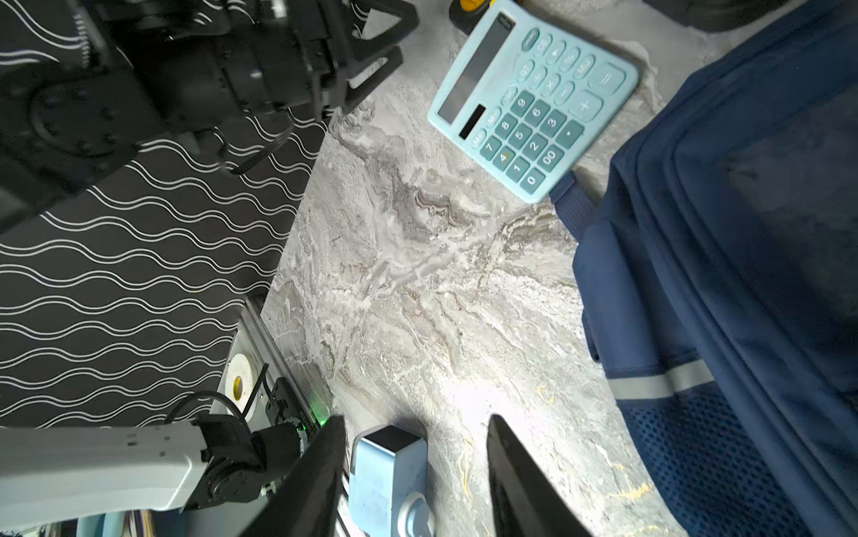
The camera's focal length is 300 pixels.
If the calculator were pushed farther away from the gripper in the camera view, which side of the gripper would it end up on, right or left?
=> right
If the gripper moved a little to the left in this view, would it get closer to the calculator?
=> no
